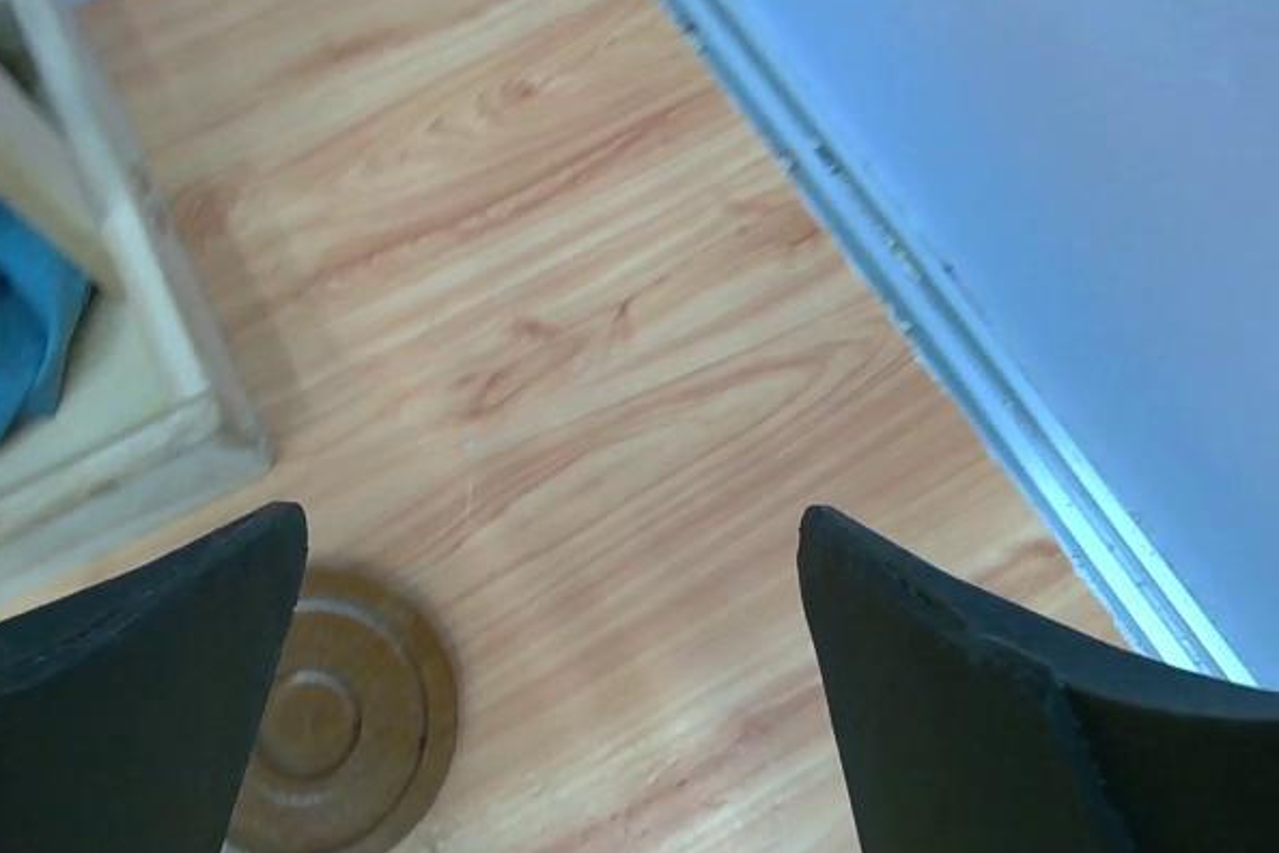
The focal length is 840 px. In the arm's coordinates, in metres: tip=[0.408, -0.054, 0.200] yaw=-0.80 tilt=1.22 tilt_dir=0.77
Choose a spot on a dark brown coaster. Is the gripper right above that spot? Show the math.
Dark brown coaster: at (358, 731)
Spot straight below the gripper: (559, 635)
Offset right in the picture ~ -0.072 m
Offset up in the picture ~ -0.034 m
Picture right, in the arm's axes = (cos(yaw), sin(yaw)) = (cos(-0.80), sin(-0.80)) = (0.697, -0.717)
Picture up, in the arm's axes = (-sin(yaw), cos(yaw)) = (0.717, 0.697)
Move = offset right * picture right + offset up * picture up = -0.072 * (0.697, -0.717) + (-0.034) * (0.717, 0.697) = (-0.075, 0.028) m
New position = tip + move = (0.408, -0.054) + (-0.075, 0.028) = (0.333, -0.026) m
Length of the move = sqrt((-0.075)**2 + 0.028**2) = 0.080 m
Lined up (within 0.02 m)? 0.080 >= 0.02, so no
